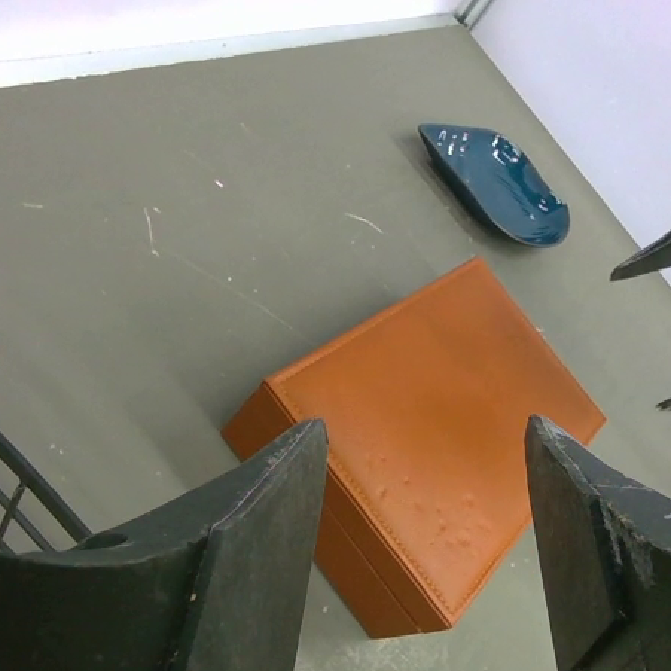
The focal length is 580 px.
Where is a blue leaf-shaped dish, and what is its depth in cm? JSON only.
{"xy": [482, 167], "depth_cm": 67.5}
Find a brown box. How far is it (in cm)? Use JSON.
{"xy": [427, 393], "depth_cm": 37.8}
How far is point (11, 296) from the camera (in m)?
0.346
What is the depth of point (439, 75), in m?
0.743
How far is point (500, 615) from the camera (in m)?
0.446
